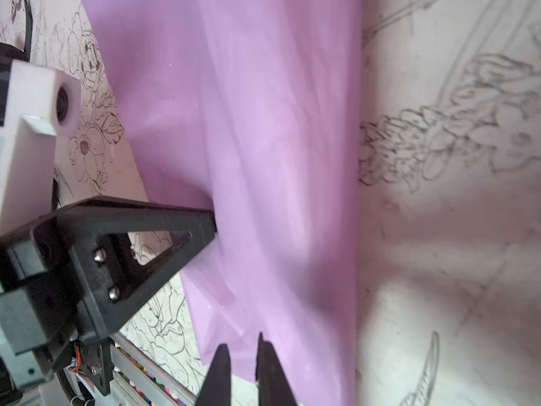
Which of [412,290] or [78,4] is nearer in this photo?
[412,290]

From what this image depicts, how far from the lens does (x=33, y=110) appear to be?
126mm

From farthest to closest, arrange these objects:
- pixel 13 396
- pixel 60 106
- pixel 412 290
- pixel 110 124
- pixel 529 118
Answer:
pixel 13 396, pixel 110 124, pixel 60 106, pixel 412 290, pixel 529 118

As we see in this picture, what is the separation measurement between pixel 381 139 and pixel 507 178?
0.131 ft

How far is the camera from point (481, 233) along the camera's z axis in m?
0.104

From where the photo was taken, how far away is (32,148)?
0.137 m

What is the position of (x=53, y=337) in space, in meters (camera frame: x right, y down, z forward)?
(-0.098, 0.056, 0.119)

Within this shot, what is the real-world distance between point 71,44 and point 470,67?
34.2 cm

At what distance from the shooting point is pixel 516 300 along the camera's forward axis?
101 millimetres

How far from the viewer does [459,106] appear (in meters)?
0.102

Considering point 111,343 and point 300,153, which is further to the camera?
point 111,343

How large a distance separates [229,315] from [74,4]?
0.311 meters

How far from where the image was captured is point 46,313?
0.118 meters

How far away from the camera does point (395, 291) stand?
122 mm

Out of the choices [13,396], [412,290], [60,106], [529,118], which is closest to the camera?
[529,118]

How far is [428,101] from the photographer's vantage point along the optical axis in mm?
106

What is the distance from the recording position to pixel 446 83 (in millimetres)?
103

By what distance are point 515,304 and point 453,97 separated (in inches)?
2.63

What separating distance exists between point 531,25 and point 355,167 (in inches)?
2.39

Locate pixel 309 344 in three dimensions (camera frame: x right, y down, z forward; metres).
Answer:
(0.017, 0.062, 0.136)

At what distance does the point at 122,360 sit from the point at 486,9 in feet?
1.217

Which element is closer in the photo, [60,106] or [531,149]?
[531,149]

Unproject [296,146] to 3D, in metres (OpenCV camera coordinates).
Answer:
(0.009, -0.020, 0.106)
